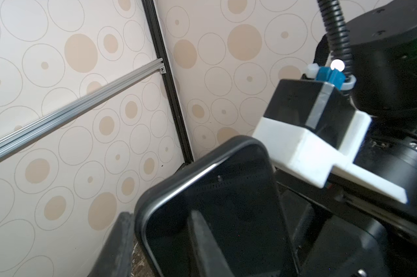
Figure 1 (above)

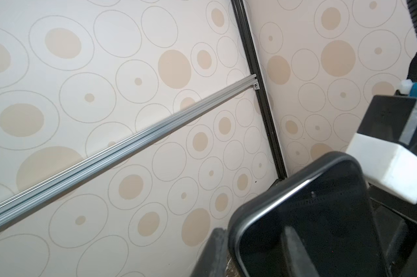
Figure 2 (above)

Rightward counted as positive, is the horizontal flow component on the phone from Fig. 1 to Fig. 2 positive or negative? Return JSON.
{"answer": "positive"}
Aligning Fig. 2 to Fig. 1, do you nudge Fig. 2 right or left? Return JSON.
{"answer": "left"}
